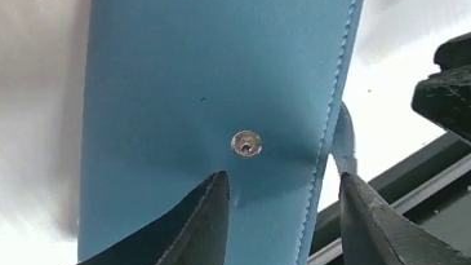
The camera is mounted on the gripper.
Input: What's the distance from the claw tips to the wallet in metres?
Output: 0.043
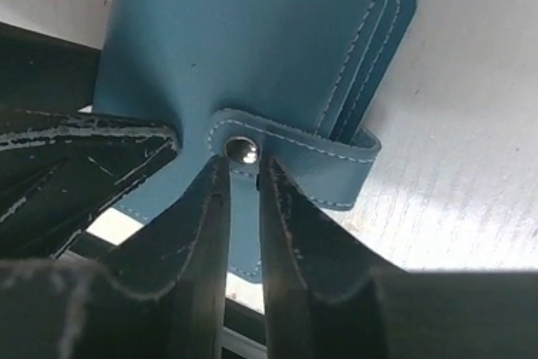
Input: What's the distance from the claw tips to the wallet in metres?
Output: 0.034
